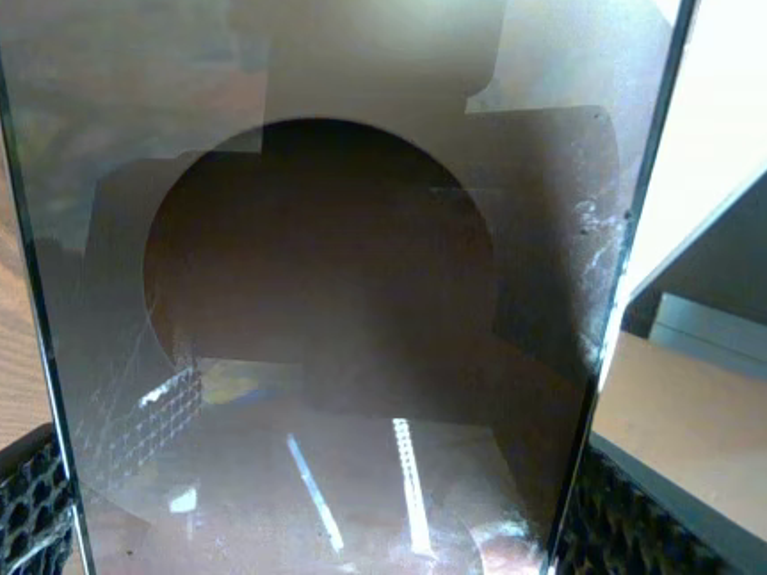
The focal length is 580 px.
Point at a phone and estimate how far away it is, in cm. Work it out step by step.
Location: (333, 121)
Edges: (25, 253), (625, 253)
Apparent size = 625 - 25 = 600 px
Real size ≈ 7.6 cm
Distance = focal length * real size / apparent size = 580 * 7.6 / 600 = 7.3 cm
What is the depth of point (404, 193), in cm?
7.0
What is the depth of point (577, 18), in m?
0.06
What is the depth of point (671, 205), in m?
0.57
